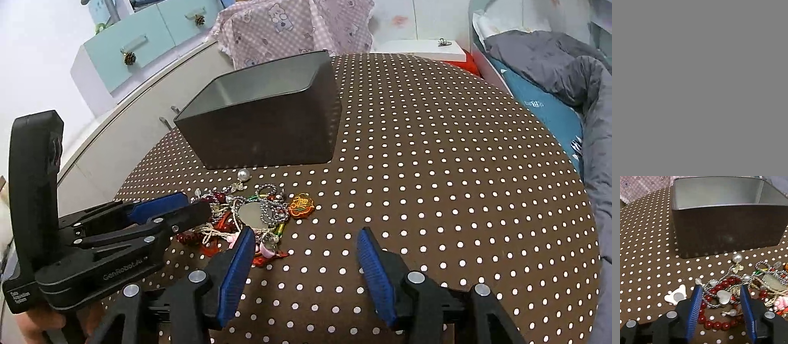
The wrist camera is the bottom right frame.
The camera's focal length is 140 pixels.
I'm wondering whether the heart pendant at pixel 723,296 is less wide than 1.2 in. yes
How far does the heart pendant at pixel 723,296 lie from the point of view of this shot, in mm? 123 mm
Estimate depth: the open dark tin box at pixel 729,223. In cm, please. 13.8 cm
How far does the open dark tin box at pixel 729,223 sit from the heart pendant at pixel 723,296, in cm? 7.1 cm
